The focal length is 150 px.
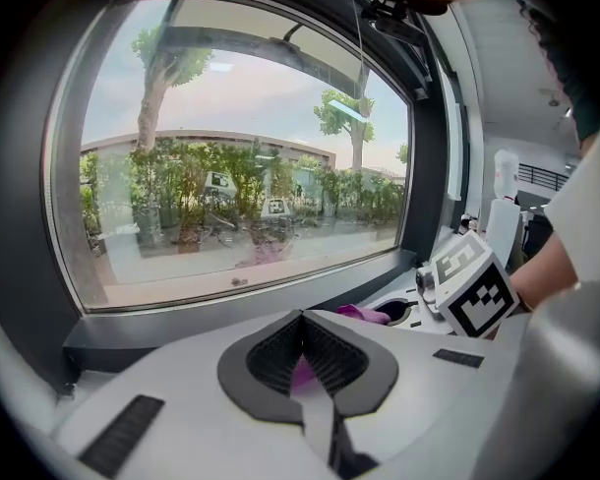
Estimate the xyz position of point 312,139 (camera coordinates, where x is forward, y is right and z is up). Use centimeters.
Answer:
(24.6, 2.3, 18.9)

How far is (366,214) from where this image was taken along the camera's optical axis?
380 mm

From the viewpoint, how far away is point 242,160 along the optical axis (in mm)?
202

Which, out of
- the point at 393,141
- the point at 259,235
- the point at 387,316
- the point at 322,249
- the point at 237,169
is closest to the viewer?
the point at 387,316

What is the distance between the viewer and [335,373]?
0.07 m

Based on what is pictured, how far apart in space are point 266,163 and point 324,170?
0.390ft

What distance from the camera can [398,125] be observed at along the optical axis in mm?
373

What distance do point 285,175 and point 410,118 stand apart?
568 millimetres

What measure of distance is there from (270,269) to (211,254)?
0.342ft

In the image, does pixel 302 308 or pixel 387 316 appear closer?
pixel 387 316

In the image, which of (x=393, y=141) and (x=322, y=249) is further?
(x=393, y=141)

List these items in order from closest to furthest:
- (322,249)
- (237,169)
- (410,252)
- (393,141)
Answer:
(237,169) < (322,249) < (393,141) < (410,252)

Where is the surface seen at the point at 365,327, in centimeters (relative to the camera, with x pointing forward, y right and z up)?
(7.7, 3.9, -5.2)

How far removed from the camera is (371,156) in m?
0.34

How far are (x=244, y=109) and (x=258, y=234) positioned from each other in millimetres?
203

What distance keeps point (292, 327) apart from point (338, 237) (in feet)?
0.92

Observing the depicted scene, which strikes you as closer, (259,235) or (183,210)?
(183,210)

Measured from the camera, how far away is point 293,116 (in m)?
0.21

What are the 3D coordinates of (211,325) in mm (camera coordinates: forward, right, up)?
(161, -114, -110)

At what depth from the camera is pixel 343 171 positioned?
0.998 ft

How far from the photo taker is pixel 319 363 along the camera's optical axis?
8.3cm

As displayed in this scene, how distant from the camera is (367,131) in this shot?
0.31 metres

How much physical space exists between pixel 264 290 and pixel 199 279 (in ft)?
0.36
